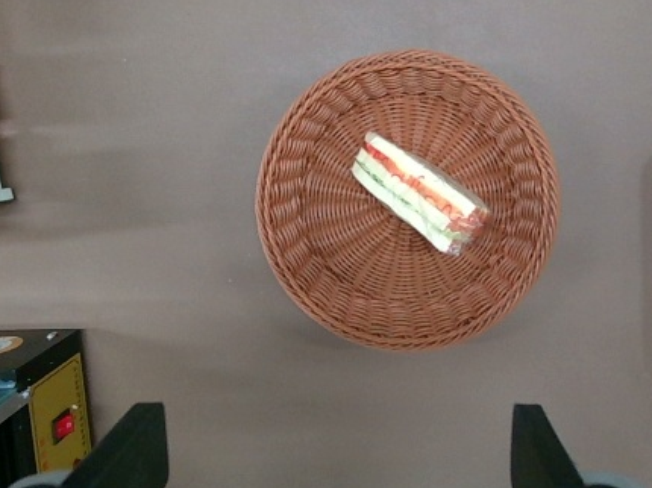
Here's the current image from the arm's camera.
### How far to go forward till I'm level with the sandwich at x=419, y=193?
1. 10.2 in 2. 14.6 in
2. 14.6 in

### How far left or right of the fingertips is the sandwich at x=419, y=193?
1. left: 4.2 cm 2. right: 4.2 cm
2. right: 4.2 cm

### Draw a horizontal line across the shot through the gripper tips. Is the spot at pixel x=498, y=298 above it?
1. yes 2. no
1. yes

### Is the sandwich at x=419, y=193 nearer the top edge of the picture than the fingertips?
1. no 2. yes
2. yes

